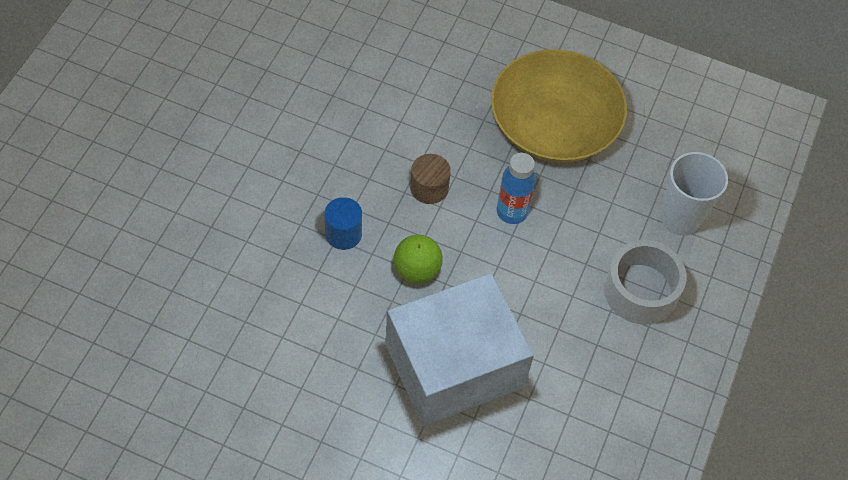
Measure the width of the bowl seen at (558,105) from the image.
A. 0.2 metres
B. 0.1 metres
A
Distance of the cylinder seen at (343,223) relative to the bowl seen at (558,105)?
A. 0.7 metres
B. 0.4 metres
B
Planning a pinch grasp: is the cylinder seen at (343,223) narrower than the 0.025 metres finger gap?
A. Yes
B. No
B
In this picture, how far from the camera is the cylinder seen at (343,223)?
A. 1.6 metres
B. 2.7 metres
A
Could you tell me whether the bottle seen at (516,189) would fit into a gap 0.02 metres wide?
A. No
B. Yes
A
